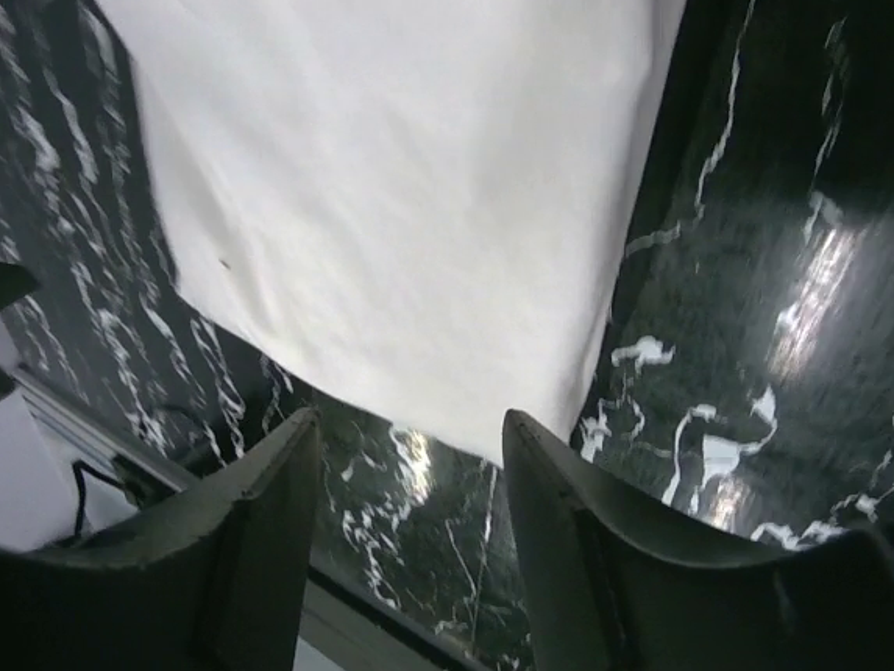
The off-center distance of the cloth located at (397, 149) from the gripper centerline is 0.5 centimetres left.
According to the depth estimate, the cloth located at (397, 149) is 20.0 centimetres from the camera.
